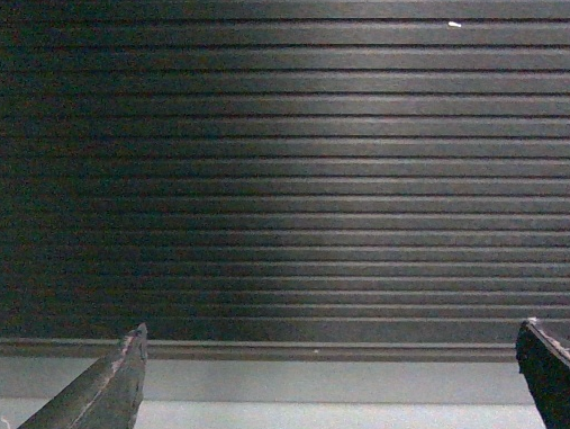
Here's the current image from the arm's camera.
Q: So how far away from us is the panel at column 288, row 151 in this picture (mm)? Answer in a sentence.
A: Judging by eye, the panel at column 288, row 151 is 498 mm from the camera.
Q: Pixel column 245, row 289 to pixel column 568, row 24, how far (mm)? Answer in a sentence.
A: In the real scene, pixel column 245, row 289 and pixel column 568, row 24 are separated by 449 mm, point to point.
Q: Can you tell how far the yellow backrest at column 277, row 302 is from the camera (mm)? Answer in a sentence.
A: The camera can't see the yellow backrest from here.
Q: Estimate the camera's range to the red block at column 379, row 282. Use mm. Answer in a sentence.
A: I don't see any red block in this image.
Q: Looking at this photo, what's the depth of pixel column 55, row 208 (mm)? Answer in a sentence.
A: Pixel column 55, row 208 appears at a camera distance of 531 mm.
